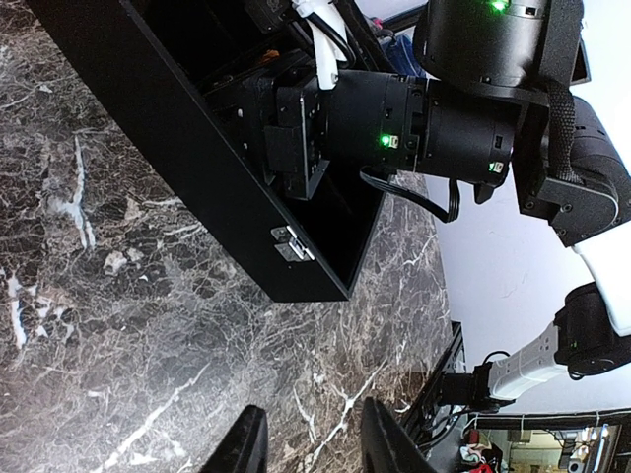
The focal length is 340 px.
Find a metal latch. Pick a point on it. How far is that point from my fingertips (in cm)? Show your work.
Where the fingertips would meet: at (315, 417), depth ≈ 9.2 cm
Metal latch: at (290, 246), depth ≈ 20.5 cm
Forward = object depth - fingertip depth = 20.5 - 9.2 = 11.3 cm
Right of the fingertips ≈ -1.3 cm
Down from the fingertips ≈ -4.9 cm
Straight-line distance = √(forward² + right² + down²) = √(11.3² + (-1.3)² + (-4.9)²) = 12.4 cm
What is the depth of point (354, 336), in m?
0.38
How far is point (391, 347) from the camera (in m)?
0.45
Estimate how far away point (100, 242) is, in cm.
18.0
